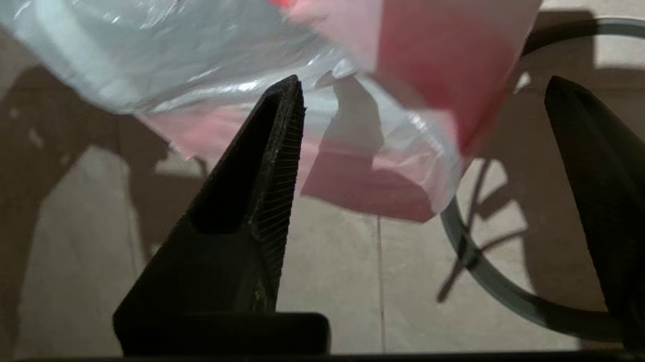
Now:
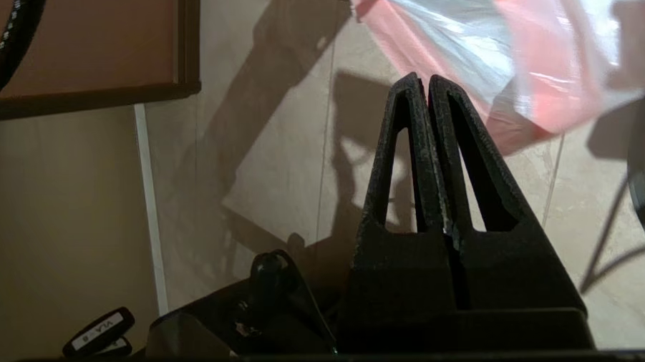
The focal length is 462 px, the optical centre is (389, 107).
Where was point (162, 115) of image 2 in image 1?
out of view
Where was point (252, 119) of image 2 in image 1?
[37, 246]
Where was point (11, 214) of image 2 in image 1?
out of view
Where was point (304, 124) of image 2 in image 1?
[103, 238]
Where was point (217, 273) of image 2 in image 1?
out of view
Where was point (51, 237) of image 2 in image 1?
out of view
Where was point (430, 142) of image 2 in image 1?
on the gripper
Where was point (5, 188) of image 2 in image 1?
out of view
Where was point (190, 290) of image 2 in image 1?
out of view
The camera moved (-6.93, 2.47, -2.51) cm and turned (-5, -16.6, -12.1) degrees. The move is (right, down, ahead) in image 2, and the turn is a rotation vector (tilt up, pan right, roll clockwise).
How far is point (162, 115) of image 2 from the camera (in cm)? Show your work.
In image 1: out of view, so can't triangulate
Estimated depth ≈ 89.9 cm
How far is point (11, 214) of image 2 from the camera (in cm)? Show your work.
In image 1: out of view, so can't triangulate
Estimated depth ≈ 77.4 cm
